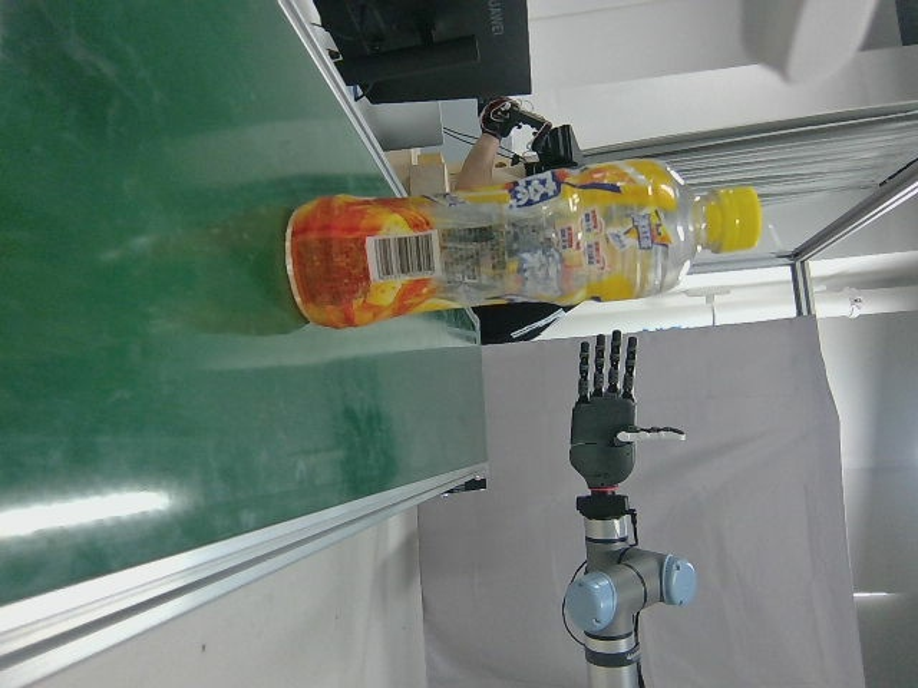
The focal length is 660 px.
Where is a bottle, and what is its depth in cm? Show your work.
Location: (607, 230)
Edges: (517, 180), (530, 300)
Span in the image = sqrt((530 - 517)^2 + (300 - 180)^2) = 121 px
True span: about 5.9 cm
Depth = focal length * true span / span in the image = 660 * 5.9 / 121 = 32.2 cm
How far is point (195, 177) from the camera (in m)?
0.236
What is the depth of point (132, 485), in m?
0.188
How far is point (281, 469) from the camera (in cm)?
29.4
